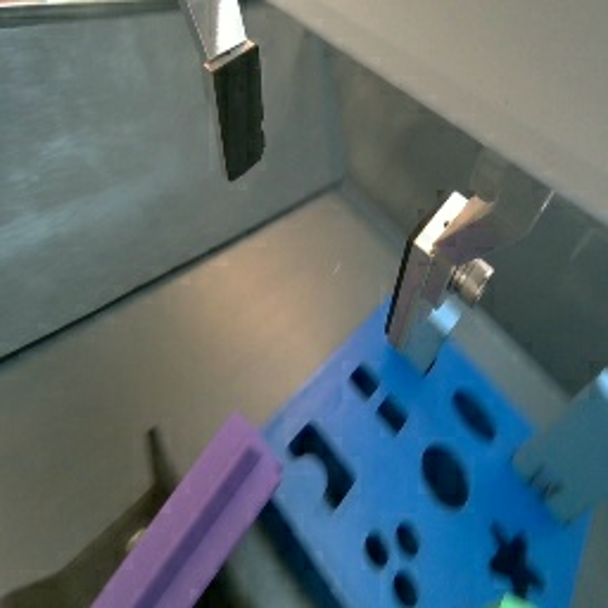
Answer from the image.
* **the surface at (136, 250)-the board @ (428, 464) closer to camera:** board @ (428, 464)
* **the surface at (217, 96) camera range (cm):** 14.1
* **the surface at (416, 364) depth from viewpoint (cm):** 35.7
